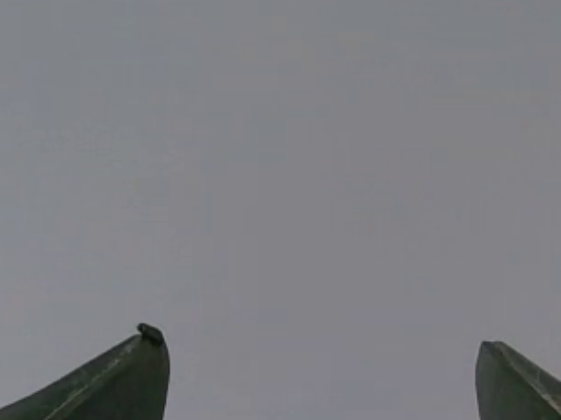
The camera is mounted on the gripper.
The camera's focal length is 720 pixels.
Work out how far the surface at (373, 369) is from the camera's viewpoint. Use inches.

about 26.2 in

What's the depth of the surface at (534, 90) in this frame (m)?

about 0.649 m

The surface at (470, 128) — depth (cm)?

about 65.6 cm

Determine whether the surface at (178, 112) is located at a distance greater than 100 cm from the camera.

no

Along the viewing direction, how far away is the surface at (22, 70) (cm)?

about 69.4 cm

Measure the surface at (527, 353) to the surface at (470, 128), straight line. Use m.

about 0.216 m

